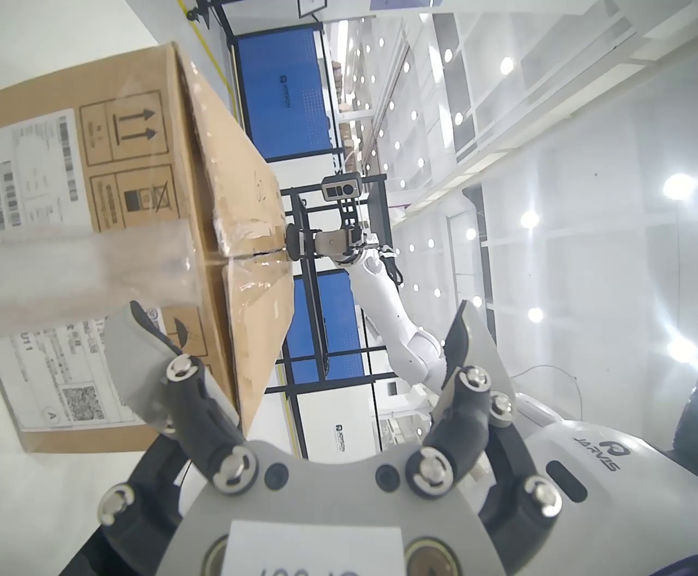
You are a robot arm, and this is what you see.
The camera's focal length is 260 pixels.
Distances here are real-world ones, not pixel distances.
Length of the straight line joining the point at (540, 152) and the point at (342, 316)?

Approximately 391.6 centimeters

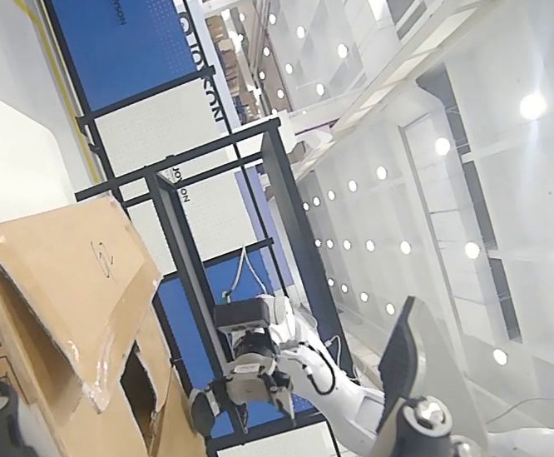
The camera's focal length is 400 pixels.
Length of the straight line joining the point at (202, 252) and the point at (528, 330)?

Approximately 388.1 centimeters

